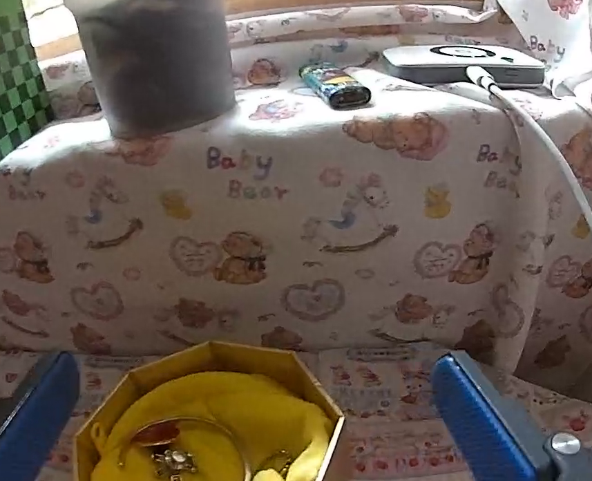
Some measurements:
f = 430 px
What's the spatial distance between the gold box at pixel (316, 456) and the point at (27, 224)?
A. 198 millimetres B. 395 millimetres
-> A
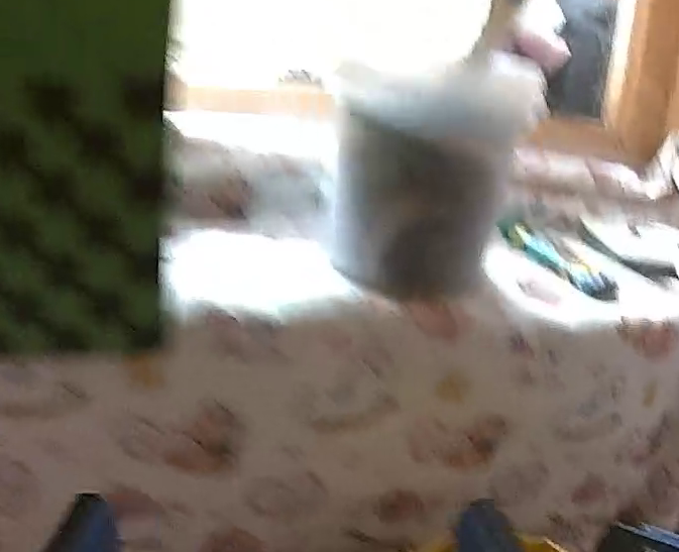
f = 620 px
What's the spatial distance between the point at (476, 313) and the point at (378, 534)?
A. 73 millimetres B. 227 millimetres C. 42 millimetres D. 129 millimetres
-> D
